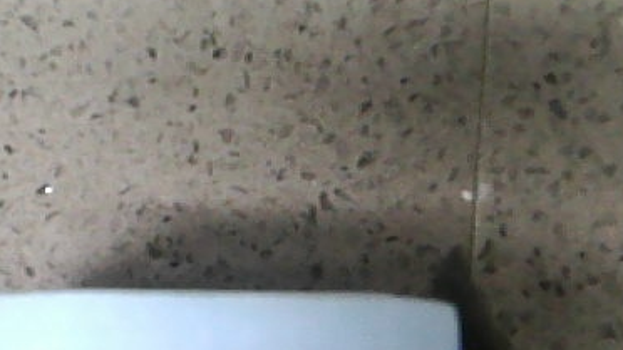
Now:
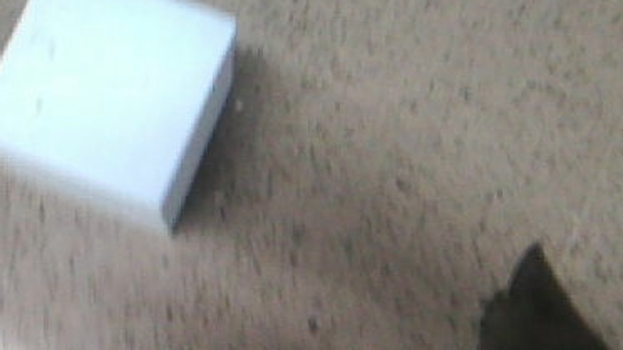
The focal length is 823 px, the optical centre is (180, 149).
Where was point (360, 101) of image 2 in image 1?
[44, 129]
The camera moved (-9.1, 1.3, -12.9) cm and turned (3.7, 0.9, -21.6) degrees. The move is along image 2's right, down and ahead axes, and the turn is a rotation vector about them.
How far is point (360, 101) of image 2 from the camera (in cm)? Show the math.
In image 1: (44, 129)
Lens distortion: small
Without the rotation = (44, 129) rotated by (-3.7, -0.9, 21.6) degrees = (38, 130)
Parallax in x = 38 - 360 = -322 px
Pixels from centre = 38 - 180 = -142 px
Depth = (focal length · move right - pixels from centre · move ahead) / parallax = (823 · (-9.1) - (-142) · (-12.9)) / (-322) = (-7489.3 - 1831.8) / (-322) = -9321.1 / (-322) = 28.9 cm
